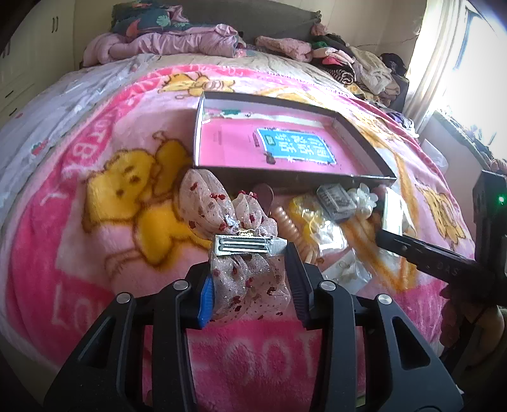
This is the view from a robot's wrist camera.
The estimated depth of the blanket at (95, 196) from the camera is 16 cm.
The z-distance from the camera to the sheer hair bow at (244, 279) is 9 cm.
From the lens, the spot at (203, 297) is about 7 cm away.
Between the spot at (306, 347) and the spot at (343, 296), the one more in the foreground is the spot at (343, 296).
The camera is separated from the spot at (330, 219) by 20 cm.
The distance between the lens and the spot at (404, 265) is 20 cm.
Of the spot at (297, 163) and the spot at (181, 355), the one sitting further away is the spot at (297, 163).
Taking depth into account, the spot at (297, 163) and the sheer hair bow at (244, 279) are 21 cm apart.
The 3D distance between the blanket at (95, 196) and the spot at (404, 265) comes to 39 cm.
